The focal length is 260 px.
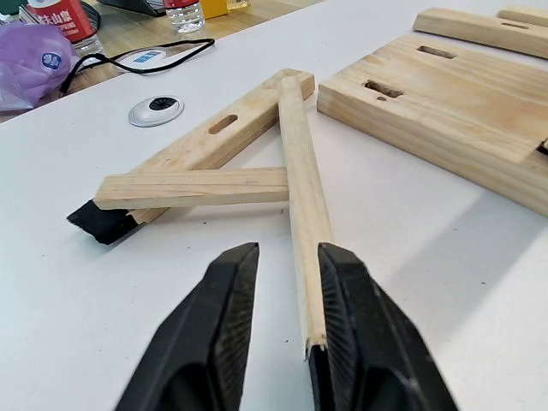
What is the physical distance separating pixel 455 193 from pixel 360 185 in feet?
0.214

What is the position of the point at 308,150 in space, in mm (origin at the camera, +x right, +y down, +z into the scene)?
(19, -55, 188)

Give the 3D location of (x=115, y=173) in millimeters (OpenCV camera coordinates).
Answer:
(-149, -47, 231)

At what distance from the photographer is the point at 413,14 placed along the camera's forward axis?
384 mm

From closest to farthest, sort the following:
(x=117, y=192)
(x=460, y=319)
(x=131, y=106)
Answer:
1. (x=460, y=319)
2. (x=117, y=192)
3. (x=131, y=106)

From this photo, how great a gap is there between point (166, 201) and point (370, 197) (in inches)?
5.65

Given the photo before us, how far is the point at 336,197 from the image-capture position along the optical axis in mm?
191

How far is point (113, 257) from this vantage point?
178 millimetres

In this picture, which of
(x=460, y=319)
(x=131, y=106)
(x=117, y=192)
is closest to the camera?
(x=460, y=319)

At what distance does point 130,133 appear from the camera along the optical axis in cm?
26.8

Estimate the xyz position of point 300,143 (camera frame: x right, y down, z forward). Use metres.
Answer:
(0.013, -0.062, 0.193)

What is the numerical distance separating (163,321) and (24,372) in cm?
15.0

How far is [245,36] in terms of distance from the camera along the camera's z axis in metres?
0.394

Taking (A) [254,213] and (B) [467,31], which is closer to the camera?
(A) [254,213]

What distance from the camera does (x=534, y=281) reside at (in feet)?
0.468

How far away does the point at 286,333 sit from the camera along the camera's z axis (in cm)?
13.7

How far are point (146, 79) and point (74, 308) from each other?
30.6cm

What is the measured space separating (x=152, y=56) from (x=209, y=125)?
0.275m

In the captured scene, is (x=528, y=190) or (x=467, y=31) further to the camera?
(x=467, y=31)

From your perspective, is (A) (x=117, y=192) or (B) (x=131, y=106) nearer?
(A) (x=117, y=192)

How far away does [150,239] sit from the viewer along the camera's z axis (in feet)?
0.603

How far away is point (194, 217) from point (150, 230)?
33 millimetres

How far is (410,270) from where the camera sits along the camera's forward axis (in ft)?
0.504
